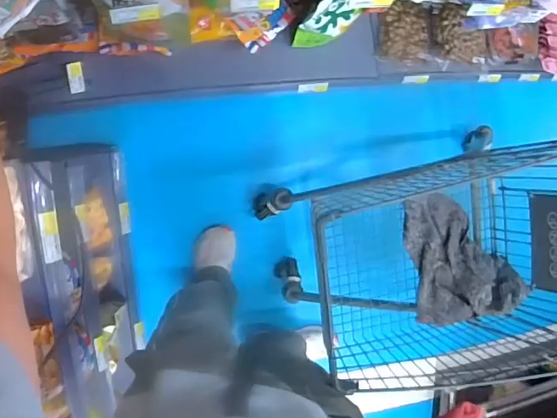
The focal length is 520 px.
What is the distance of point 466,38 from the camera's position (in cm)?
135.4

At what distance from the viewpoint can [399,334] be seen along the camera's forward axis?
1.175 m

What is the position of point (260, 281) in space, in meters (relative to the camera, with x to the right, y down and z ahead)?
(-0.055, 0.224, 1.622)

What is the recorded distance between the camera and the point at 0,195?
41.7 cm

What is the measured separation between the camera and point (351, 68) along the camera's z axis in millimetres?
1401

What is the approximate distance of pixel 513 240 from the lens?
1.221 metres

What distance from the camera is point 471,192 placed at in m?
1.295

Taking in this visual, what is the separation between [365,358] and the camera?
3.602ft

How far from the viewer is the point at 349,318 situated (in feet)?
3.934

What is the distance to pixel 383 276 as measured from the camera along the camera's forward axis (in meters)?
1.229
